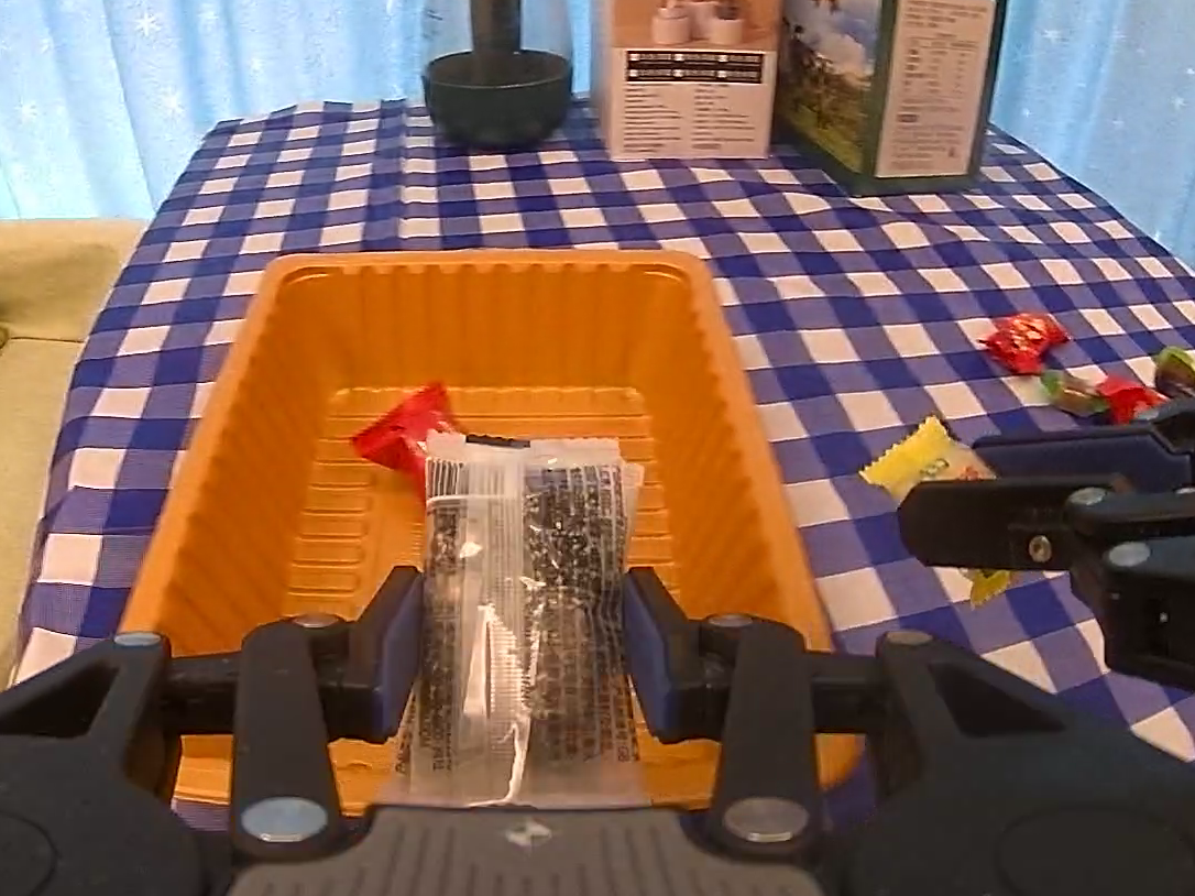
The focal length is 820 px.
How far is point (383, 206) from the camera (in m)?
0.569
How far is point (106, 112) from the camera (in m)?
0.992
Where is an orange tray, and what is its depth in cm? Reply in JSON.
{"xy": [275, 521], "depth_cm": 32.0}
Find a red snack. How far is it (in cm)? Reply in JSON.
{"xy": [392, 440], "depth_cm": 34.0}
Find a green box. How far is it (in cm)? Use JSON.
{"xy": [892, 23], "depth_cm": 49.4}
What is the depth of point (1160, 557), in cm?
9.0
